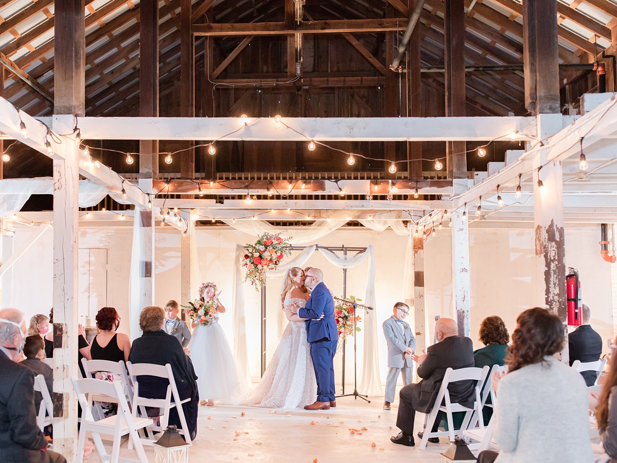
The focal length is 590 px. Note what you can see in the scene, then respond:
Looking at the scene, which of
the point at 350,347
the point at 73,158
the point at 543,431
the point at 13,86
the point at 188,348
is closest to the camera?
the point at 543,431

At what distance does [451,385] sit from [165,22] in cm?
991

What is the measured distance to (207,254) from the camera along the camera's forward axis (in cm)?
1334

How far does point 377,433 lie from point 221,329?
3.27 metres

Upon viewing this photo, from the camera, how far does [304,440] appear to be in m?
6.51

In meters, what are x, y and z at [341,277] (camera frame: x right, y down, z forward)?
(0.75, 1.05, 13.24)

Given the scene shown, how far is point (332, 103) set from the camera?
14551 millimetres

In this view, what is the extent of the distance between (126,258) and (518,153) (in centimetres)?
961

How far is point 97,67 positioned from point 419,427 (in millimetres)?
9623

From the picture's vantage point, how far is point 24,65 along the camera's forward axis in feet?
33.8

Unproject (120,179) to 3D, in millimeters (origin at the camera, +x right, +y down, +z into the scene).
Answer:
(-2306, -634, 7164)

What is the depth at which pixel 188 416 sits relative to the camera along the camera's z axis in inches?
247

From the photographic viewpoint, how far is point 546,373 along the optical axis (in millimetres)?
2701

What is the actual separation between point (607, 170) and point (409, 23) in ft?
16.2

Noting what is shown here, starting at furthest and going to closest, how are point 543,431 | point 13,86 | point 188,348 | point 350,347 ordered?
1. point 350,347
2. point 13,86
3. point 188,348
4. point 543,431

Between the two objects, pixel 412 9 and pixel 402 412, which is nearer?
pixel 402 412

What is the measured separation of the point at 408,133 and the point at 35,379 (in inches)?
166

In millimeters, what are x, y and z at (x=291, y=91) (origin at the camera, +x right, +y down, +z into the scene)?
(-412, -3482, 14582)

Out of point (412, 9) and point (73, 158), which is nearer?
point (73, 158)

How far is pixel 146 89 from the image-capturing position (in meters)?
8.36

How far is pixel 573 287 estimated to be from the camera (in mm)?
5344

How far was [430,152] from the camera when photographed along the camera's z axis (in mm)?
14863

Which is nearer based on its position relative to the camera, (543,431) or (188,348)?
(543,431)
